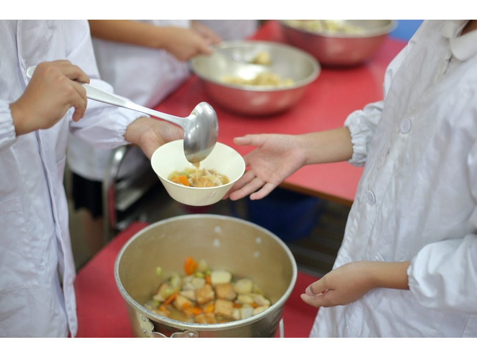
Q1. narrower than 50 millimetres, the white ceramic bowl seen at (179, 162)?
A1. No

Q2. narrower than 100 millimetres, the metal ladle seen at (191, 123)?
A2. Yes

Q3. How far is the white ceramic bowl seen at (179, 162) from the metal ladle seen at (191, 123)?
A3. 9 centimetres

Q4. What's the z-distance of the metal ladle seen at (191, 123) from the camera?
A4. 104 centimetres

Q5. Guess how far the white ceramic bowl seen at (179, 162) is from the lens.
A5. 111 centimetres

